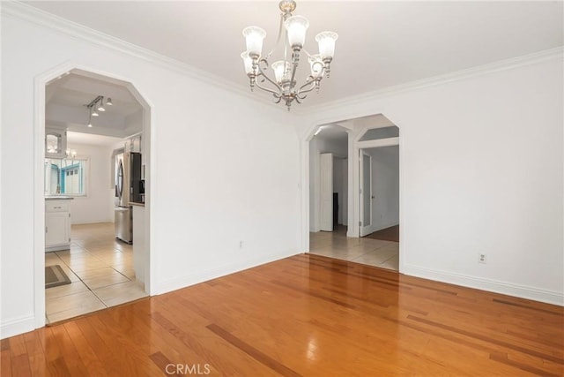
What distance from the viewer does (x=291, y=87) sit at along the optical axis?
2.13 metres

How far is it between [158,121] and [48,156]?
4413 mm

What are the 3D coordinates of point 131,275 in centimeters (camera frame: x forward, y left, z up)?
(372, 209, -120)

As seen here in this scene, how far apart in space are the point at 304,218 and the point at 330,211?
8.43 ft

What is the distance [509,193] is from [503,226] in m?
0.39

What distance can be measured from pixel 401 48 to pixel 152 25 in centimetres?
248

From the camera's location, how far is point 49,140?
5.80 metres

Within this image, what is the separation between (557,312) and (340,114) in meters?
3.58

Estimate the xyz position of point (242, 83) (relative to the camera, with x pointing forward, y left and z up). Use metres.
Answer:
(3.81, 0.56, 1.50)

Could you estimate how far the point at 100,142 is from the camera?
29.1ft

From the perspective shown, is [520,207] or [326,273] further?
[326,273]

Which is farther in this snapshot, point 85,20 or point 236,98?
point 236,98

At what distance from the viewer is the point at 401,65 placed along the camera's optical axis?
127 inches

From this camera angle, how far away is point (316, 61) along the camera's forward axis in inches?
79.3

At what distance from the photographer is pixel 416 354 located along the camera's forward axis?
1998 millimetres

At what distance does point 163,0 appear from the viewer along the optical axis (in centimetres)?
210

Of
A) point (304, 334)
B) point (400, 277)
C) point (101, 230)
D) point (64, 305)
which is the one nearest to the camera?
point (304, 334)

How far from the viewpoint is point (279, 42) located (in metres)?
2.70

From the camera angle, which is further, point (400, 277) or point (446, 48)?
point (400, 277)

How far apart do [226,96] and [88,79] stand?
1.92 m

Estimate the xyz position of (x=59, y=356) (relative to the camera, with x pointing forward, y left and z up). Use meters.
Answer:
(1.95, 1.63, -1.22)

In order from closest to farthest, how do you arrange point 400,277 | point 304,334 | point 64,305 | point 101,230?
point 304,334 < point 64,305 < point 400,277 < point 101,230

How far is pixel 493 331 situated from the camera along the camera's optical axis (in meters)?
2.32
